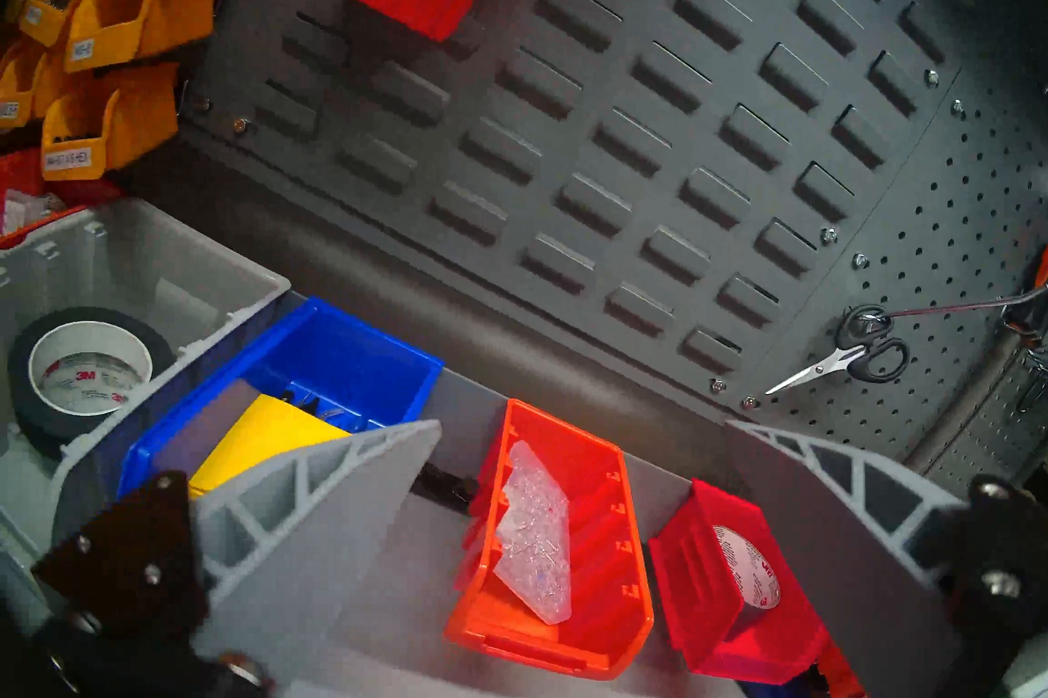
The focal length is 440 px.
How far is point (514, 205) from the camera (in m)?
0.317
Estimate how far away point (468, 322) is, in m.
0.358
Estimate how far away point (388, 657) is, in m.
0.261
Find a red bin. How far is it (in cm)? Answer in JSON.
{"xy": [737, 599], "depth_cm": 27.8}
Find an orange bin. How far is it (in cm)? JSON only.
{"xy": [601, 558], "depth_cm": 29.5}
